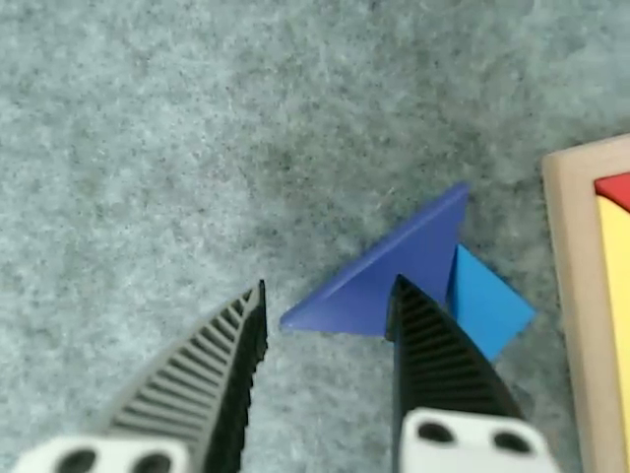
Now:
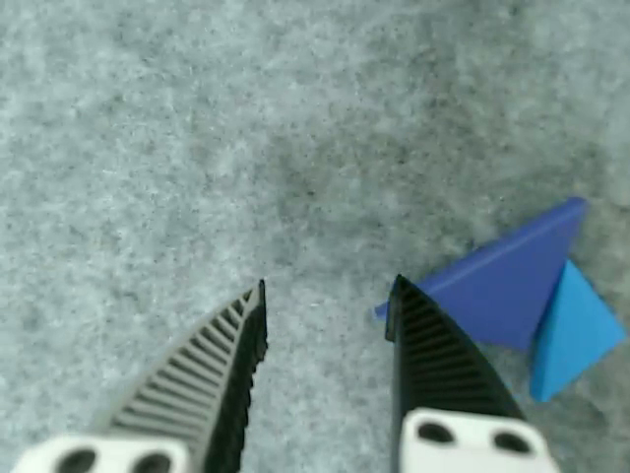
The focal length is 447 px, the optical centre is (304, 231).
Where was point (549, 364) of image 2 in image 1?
hidden
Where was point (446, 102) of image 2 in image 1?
[320, 104]
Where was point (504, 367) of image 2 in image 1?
hidden
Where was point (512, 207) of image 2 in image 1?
[403, 199]
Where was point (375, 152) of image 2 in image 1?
[258, 161]
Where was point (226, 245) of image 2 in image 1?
[123, 272]
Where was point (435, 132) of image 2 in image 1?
[314, 134]
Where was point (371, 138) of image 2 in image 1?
[251, 148]
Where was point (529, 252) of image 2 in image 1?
[419, 243]
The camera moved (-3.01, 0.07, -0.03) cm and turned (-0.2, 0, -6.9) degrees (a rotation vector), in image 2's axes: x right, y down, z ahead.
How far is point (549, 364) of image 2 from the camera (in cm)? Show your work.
Same point in image 1: hidden, so can't triangulate
Estimated depth ≈ 13.0 cm
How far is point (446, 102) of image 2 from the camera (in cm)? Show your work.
Same point in image 1: (320, 104)
Lens distortion: small
Without the rotation = (320, 104) rotated by (0.2, 0, 6.9) degrees = (335, 105)
Disparity in x = 335 - 446 = -111 px
Pixels from centre = 335 - 304 = 31 px
Depth = (focal length * move right - pixels from centre * move ahead) / disparity = (447 * (-3.01) - 31 * (-0.03)) / (-111) = (-1345.47 - (-0.93)) / (-111) = -1344.54 / (-111) = 12.1 cm
